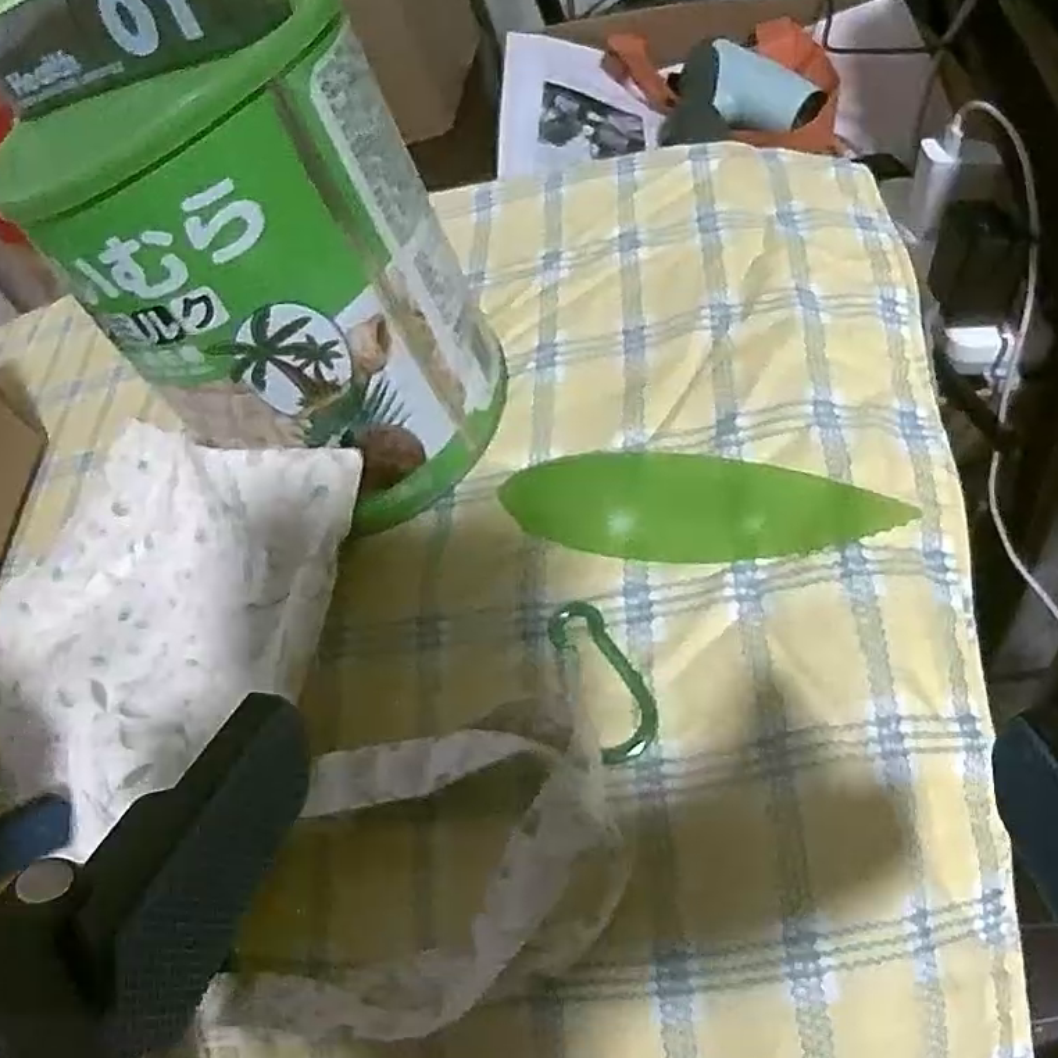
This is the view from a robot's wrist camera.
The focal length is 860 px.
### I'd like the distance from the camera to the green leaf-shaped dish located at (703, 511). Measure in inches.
It's roughly 9.0 in from the lens.

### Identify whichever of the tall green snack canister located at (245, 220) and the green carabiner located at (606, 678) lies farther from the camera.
I'd go with the green carabiner.

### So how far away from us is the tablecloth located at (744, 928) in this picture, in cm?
I'd say 16.5 cm.

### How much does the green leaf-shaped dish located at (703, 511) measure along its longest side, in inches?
Probably 4.6 in.

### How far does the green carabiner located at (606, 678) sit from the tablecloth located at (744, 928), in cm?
Estimated: 7.1 cm.

